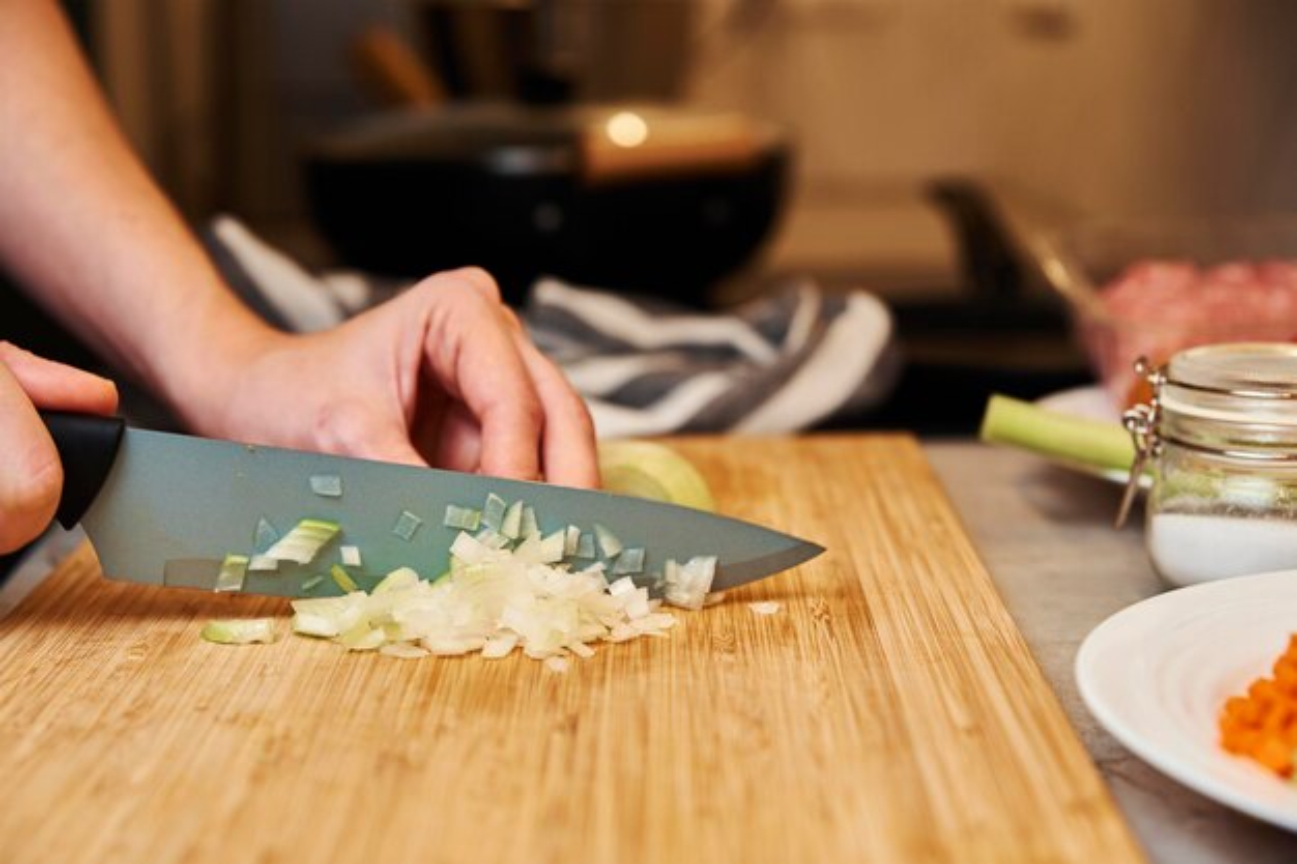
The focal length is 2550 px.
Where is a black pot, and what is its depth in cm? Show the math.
Location: (535, 206)
Opposite edges: (307, 185), (771, 222)
Size in pixels = sqrt((771 - 307)^2 + (222 - 185)^2) = 465 px
Physical size ≈ 23.0 cm
Depth = focal length * physical size / size in pixels = 2550 * 23.0 / 465 = 126.1 cm
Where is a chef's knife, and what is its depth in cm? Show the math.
Location: (371, 506)
Opposite edges: (67, 494), (819, 550)
Size in pixels = sqrt((819 - 67)^2 + (550 - 494)^2) = 754 px
Physical size ≈ 22.3 cm
Depth = focal length * physical size / size in pixels = 2550 * 22.3 / 754 = 75.4 cm
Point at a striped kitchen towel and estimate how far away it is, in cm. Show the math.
Location: (639, 342)
Opposite edges: (228, 280), (894, 380)
Size in pixels = sqrt((894 - 228)^2 + (380 - 280)^2) = 673 px
Physical size ≈ 27.8 cm
Depth = focal length * physical size / size in pixels = 2550 * 27.8 / 673 = 105.3 cm
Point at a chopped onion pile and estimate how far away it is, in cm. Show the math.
Location: (477, 589)
Opposite edges: (220, 585), (709, 589)
Size in pixels = sqrt((709 - 220)^2 + (589 - 585)^2) = 489 px
Physical size ≈ 14.1 cm
Depth = focal length * physical size / size in pixels = 2550 * 14.1 / 489 = 73.5 cm
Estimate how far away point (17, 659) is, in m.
0.73
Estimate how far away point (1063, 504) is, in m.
0.89
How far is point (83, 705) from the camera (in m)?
0.69
